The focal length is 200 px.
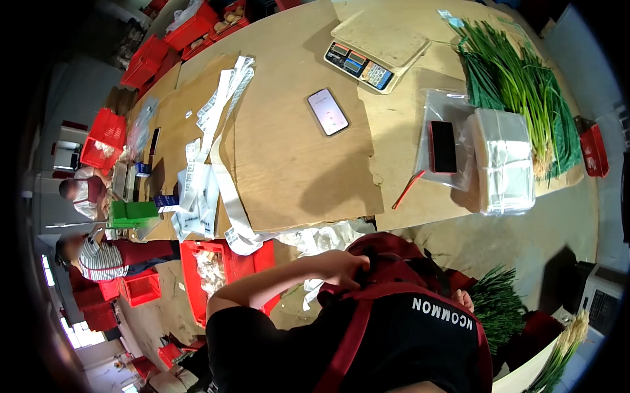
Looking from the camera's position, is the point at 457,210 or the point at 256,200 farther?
the point at 256,200

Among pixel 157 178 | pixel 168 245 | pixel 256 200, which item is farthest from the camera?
pixel 168 245

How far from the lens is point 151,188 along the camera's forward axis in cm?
78.8

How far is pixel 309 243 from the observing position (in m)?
1.205

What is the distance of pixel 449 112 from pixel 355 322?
24.77 inches

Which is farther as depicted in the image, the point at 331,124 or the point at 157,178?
the point at 157,178

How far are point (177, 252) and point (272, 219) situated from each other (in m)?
1.239

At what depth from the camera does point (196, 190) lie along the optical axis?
69.4 cm

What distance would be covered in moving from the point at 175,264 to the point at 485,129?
2936 mm

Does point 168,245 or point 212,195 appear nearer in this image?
point 212,195

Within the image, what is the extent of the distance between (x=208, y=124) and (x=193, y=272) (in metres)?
0.966

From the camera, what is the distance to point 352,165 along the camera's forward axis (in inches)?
23.14

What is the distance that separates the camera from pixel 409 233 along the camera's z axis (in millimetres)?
1412

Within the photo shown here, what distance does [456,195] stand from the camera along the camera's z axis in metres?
0.531

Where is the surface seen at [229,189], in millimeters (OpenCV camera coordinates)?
(-346, -25, 627)

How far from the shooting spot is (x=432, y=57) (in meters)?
0.537

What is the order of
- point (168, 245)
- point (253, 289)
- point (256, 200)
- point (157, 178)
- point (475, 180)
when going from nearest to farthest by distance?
point (253, 289), point (475, 180), point (256, 200), point (157, 178), point (168, 245)

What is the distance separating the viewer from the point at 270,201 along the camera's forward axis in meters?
0.643

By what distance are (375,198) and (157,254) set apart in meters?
1.731

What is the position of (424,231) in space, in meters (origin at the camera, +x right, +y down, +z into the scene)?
(0.682, 0.255, 1.355)

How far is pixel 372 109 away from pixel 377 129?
0.233ft

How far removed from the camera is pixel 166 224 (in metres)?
0.754

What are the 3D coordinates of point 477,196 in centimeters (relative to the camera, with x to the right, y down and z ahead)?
(47.2, -0.2, 52.5)
